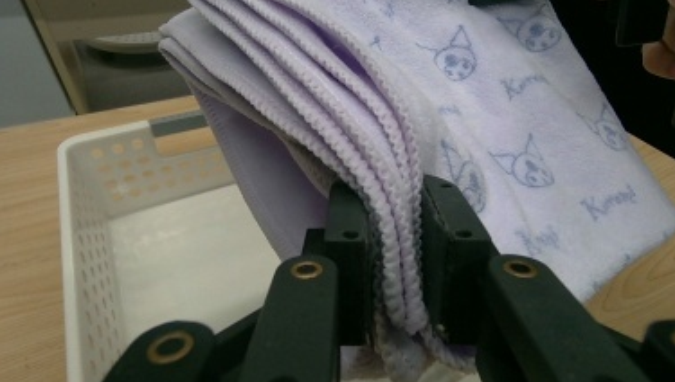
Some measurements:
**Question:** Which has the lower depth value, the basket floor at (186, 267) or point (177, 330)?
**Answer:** point (177, 330)

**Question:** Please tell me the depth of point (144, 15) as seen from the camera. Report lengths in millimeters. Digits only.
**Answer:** 1275

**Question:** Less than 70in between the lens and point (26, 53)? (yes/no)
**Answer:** yes

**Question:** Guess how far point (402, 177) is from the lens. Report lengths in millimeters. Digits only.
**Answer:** 96

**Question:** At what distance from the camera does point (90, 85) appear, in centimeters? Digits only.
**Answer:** 159.5

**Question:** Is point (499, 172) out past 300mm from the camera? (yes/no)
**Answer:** no

